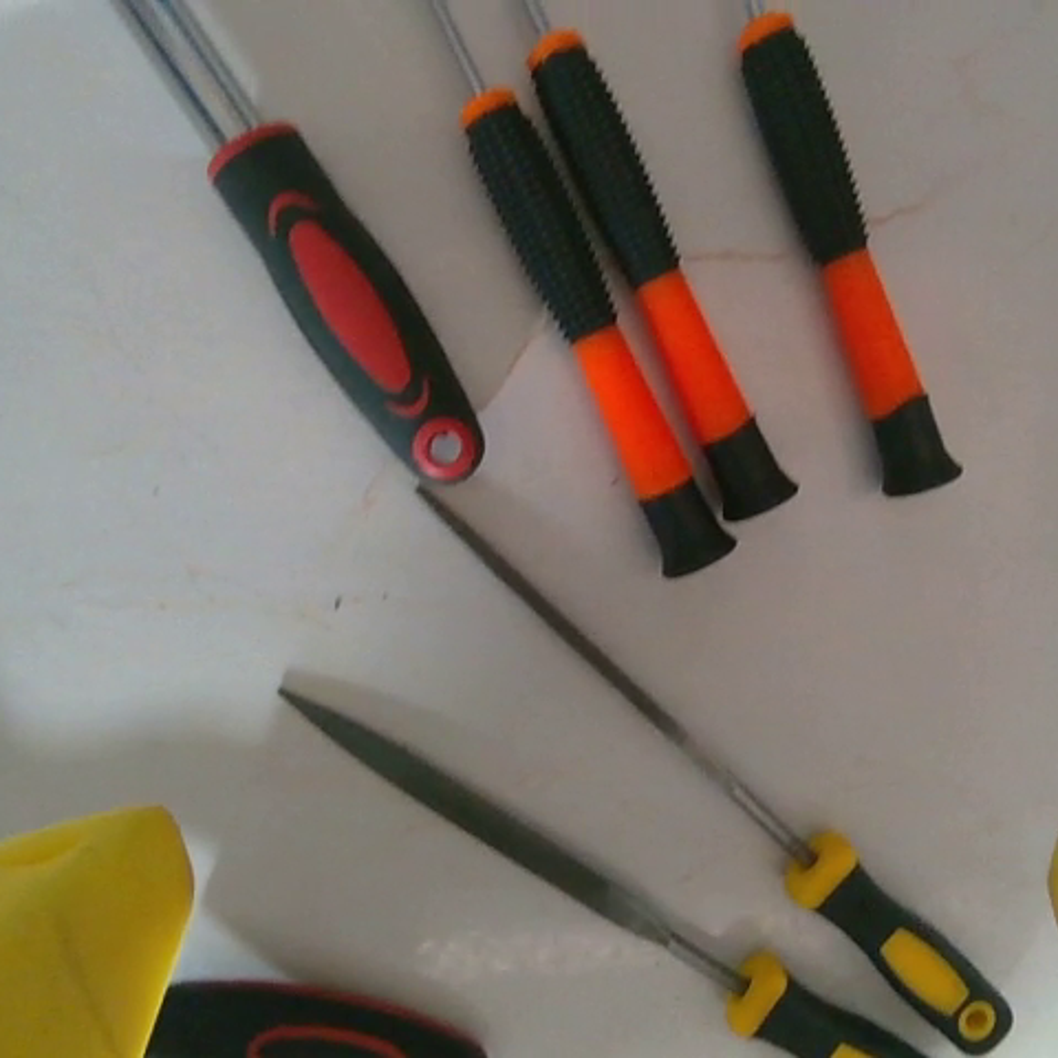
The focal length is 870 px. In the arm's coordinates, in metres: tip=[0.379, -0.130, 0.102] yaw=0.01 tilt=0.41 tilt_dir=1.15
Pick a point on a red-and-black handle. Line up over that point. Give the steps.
Red-and-black handle: at (347, 296)
Going straight down, the gripper lands at: (546, 669)
Gap right in the image ~ -0.033 m
Gap up in the image ~ 0.070 m
Image right, in the arm's axes = (cos(yaw), sin(yaw)) = (cos(0.01), sin(0.01)) = (1.000, 0.010)
Image up, in the arm's axes = (-sin(yaw), cos(yaw)) = (-0.010, 1.000)
Move = gap right * image right + gap up * image up = -0.033 * (1.000, 0.010) + 0.070 * (-0.010, 1.000) = (-0.034, 0.070) m
Goal = tip + move = (0.379, -0.130) + (-0.034, 0.070) = (0.345, -0.060) m
Length of the move = sqrt((-0.034)**2 + 0.070**2) = 0.078 m
Lined up before the move (within 0.02 m)? 0.078 >= 0.02, so no
